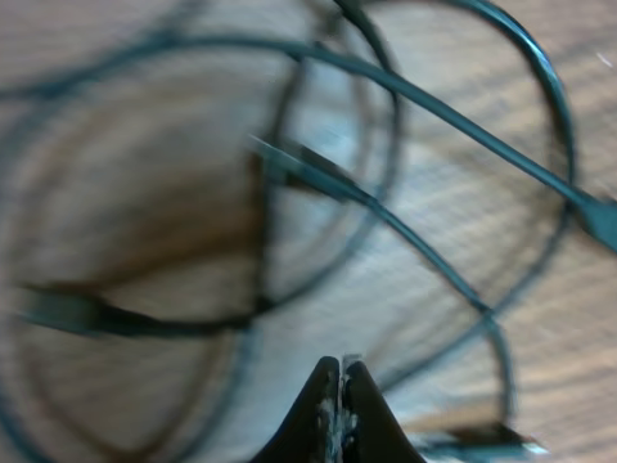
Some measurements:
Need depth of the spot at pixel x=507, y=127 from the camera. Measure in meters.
~0.142m

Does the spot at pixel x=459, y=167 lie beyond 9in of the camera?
no

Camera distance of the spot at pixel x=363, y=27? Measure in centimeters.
~13.4cm

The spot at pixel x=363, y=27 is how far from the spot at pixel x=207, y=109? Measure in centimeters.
~5.6cm

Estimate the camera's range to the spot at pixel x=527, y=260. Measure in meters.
~0.147m

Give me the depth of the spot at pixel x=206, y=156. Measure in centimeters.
~13.3cm

